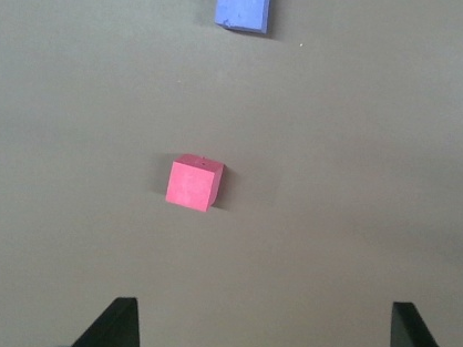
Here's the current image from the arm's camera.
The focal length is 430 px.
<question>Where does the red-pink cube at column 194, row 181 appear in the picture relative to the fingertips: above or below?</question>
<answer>Above</answer>
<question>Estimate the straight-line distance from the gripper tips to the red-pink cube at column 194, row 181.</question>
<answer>Approx. 0.446 m</answer>
